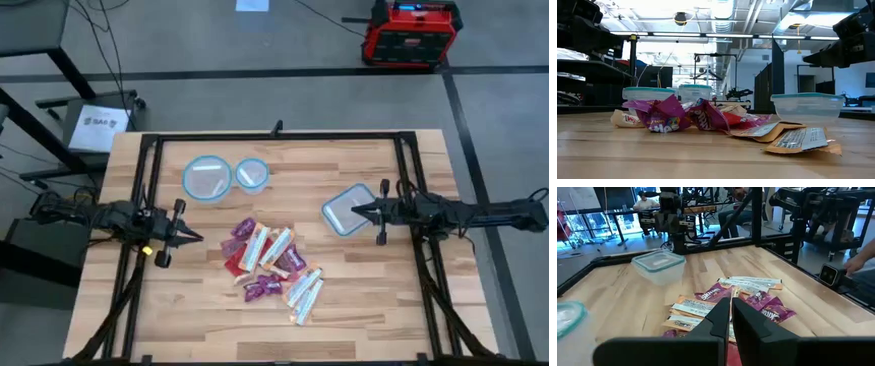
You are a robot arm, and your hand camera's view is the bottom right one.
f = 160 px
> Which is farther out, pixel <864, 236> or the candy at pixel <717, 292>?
Pixel <864, 236> is further.
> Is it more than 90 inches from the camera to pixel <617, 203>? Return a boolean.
True
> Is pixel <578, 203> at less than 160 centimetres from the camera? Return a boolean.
False
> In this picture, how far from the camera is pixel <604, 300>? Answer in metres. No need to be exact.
0.45 metres from the camera.
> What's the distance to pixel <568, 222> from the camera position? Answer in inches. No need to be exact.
Approximately 148 inches.
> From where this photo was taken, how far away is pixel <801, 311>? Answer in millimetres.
The camera is 338 millimetres from pixel <801, 311>.
